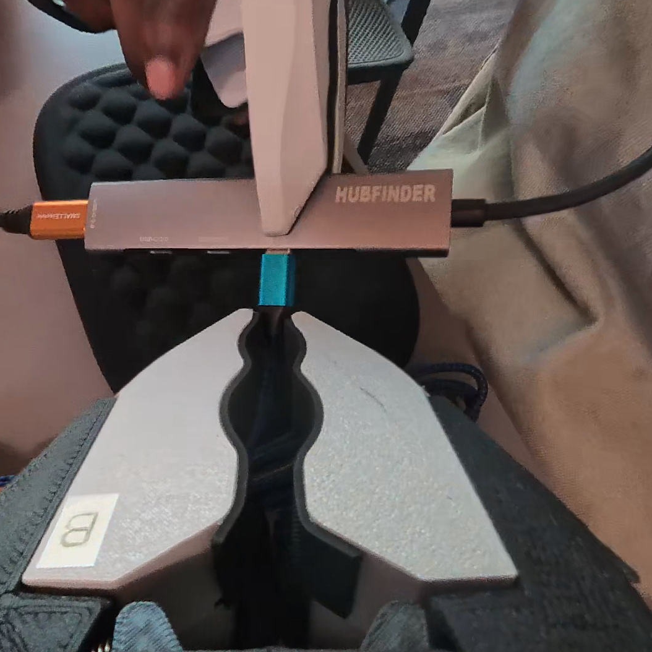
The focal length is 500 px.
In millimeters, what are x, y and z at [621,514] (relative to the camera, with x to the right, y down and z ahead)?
(106, 70, 192)

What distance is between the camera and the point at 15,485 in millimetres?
71

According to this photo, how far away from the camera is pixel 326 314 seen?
7.27 inches

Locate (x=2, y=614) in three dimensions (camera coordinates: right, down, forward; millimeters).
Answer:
(-39, 35, 54)

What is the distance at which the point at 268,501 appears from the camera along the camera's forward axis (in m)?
0.162

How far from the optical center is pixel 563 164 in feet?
0.701

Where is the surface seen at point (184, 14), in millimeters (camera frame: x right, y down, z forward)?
(-36, -77, 125)

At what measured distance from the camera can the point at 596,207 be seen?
204 mm

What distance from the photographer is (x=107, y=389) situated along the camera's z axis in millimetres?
171

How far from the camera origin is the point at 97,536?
2.54 inches

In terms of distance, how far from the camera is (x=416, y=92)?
149.6 centimetres

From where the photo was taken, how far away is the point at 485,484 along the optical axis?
78mm
